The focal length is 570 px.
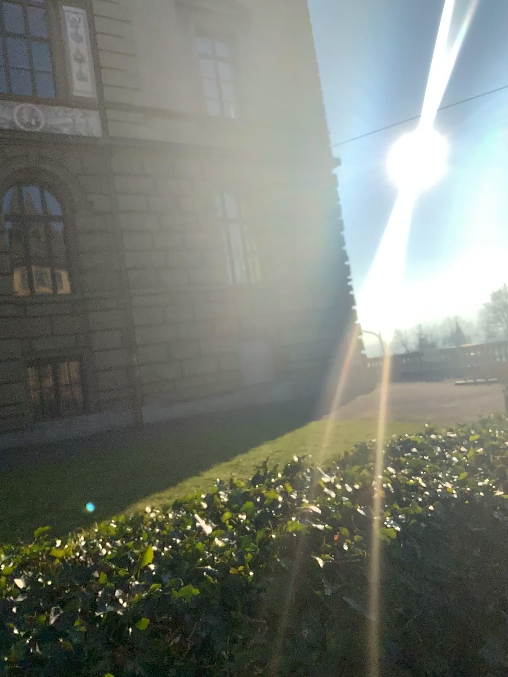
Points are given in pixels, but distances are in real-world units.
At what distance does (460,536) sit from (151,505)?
0.92 m

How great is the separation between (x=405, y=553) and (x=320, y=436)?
106 cm

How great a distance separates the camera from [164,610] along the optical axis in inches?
48.3

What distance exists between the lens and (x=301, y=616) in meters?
1.30

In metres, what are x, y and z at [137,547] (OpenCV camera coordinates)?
(-0.29, 0.55, 1.45)

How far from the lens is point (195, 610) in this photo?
4.11 ft

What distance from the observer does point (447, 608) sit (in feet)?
4.73

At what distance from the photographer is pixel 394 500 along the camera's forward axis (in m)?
1.71

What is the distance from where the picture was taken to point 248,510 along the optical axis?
64.6 inches

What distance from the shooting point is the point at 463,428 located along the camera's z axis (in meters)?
2.35

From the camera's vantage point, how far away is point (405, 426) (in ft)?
8.19

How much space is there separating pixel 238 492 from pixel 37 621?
78 cm

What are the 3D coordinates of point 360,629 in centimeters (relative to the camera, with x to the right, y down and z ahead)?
(25, 69, 131)

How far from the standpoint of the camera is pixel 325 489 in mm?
1818

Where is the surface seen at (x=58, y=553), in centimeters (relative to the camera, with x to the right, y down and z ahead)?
(-50, 56, 145)

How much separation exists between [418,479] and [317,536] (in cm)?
50
